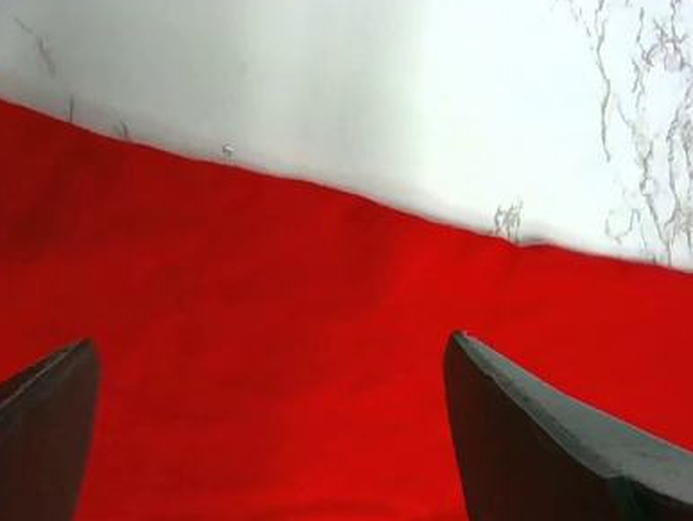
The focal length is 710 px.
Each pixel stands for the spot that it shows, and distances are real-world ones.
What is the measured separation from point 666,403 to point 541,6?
0.176 m

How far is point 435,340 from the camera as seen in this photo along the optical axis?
0.252 m

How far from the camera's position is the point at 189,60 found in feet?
0.649

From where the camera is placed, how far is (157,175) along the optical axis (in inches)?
7.70

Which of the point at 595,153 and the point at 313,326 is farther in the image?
the point at 595,153

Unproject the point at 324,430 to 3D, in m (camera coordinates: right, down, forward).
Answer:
(-0.008, 0.057, 0.235)

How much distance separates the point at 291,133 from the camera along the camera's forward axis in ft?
0.711

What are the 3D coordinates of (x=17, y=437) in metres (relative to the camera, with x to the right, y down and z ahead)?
(-0.048, 0.026, 0.097)

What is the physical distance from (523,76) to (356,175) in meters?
0.075

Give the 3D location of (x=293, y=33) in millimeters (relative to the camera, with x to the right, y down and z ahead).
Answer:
(-16, -69, 212)

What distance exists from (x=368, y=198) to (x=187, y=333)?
7.4cm

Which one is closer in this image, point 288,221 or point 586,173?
point 288,221

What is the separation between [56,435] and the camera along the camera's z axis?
4.51 inches

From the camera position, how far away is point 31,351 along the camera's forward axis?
185 mm

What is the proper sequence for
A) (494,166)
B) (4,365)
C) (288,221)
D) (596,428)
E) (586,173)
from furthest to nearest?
(586,173) → (494,166) → (288,221) → (4,365) → (596,428)

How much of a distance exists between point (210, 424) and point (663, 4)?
234 mm

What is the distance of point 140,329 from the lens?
7.88 inches

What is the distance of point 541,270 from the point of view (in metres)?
0.271

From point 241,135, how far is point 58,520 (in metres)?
0.125

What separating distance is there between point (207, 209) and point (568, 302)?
15.0cm

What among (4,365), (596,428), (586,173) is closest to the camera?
(596,428)

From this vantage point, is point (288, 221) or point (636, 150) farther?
point (636, 150)

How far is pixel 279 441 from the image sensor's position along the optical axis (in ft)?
0.746
